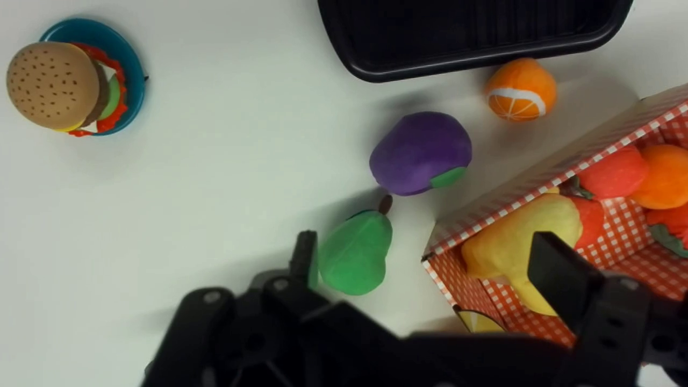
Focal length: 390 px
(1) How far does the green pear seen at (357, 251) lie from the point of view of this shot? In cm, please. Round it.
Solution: About 34 centimetres
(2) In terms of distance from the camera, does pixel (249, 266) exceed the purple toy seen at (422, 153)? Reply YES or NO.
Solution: YES
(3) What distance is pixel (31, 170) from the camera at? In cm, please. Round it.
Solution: About 38 centimetres
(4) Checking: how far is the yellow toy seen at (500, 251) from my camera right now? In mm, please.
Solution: About 308 millimetres
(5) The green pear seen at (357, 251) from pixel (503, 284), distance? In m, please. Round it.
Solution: About 0.16 metres
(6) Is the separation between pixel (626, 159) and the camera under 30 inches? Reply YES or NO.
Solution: YES
